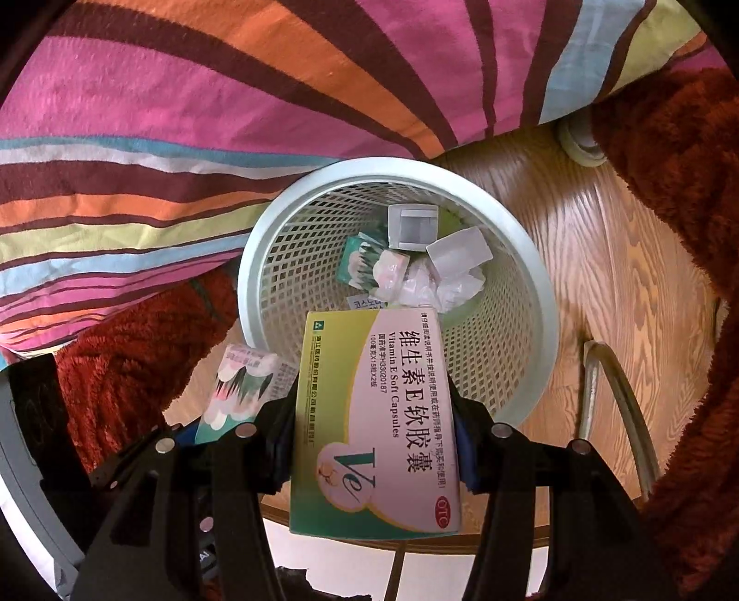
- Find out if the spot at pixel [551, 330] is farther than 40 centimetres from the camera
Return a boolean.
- False
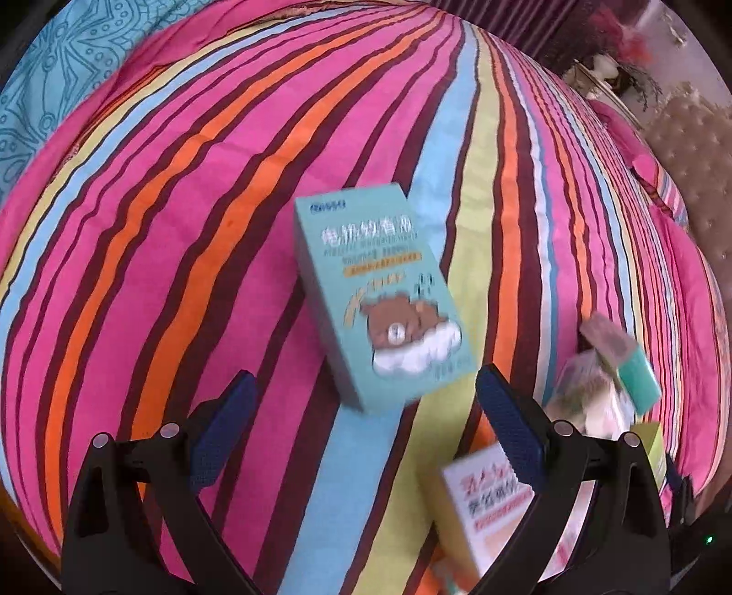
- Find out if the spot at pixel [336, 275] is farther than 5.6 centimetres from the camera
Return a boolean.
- True
